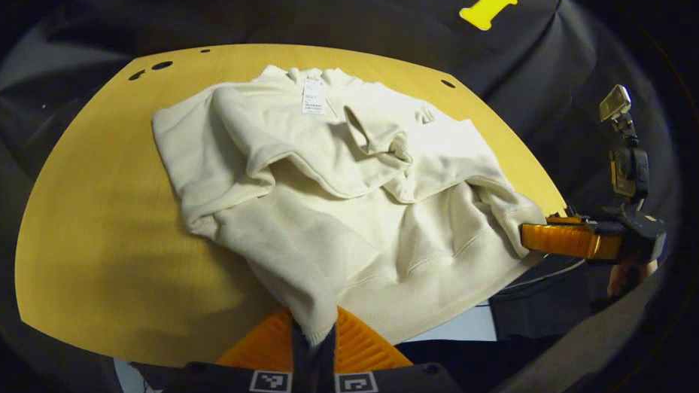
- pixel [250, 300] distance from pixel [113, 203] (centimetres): 20.5
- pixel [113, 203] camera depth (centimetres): 17.4
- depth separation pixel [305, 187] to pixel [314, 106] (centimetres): 10.7
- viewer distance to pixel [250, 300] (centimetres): 17.3
